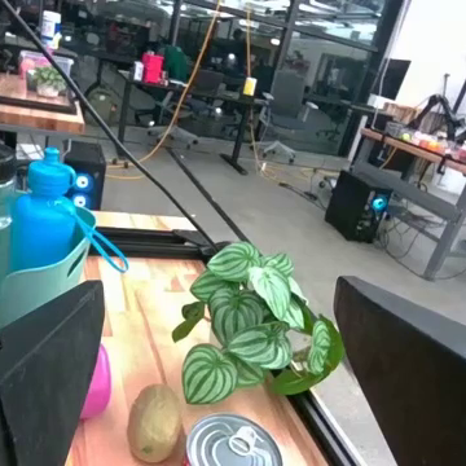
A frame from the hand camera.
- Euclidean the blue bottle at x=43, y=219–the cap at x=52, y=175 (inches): 2
